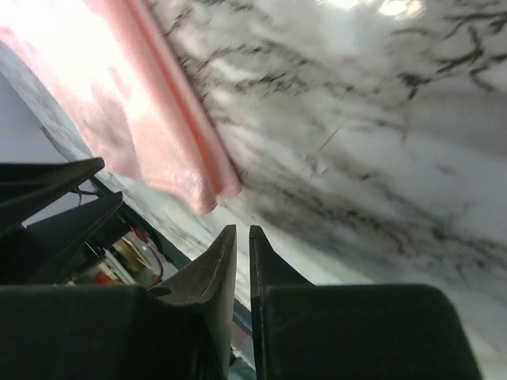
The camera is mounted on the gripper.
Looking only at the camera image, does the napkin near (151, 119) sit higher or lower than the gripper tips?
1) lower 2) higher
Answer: 2
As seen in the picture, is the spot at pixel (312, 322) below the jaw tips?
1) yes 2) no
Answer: 1
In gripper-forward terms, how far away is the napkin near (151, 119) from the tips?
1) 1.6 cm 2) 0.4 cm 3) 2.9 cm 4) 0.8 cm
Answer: 3
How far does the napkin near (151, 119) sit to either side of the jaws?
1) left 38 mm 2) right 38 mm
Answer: 1
